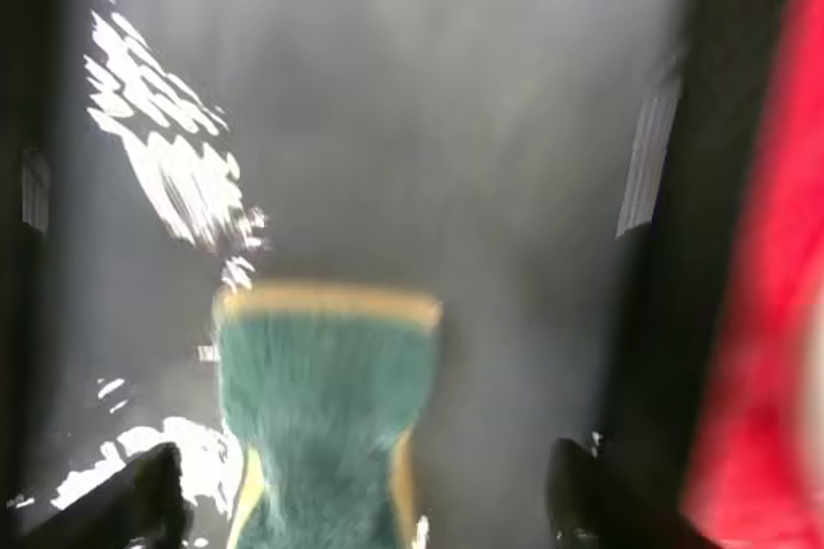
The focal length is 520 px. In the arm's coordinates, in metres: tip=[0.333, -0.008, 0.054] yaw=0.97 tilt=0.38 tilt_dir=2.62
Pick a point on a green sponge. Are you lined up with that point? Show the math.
Green sponge: at (321, 422)
Spot straight below the gripper: (369, 409)
Error right in the picture ~ -0.012 m
Error up in the picture ~ -0.004 m
Picture right, in the arm's axes = (cos(yaw), sin(yaw)) = (cos(0.97), sin(0.97)) = (0.565, 0.825)
Picture up, in the arm's axes = (-sin(yaw), cos(yaw)) = (-0.825, 0.565)
Move = error right * picture right + error up * picture up = -0.012 * (0.565, 0.825) + (-0.004) * (-0.825, 0.565) = (-0.003, -0.012) m
New position = tip + move = (0.333, -0.008) + (-0.003, -0.012) = (0.330, -0.020) m
Length of the move = sqrt((-0.003)**2 + (-0.012)**2) = 0.012 m
Lined up (within 0.02 m)? 0.012 < 0.02, so yes
